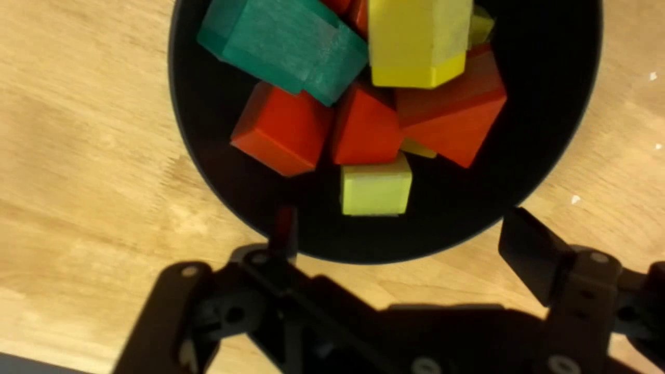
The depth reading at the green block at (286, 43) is 160 mm.
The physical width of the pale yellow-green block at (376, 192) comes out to 35 mm.
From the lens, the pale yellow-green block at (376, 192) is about 193 mm away.
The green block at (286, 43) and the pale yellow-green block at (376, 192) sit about 82 mm from each other.
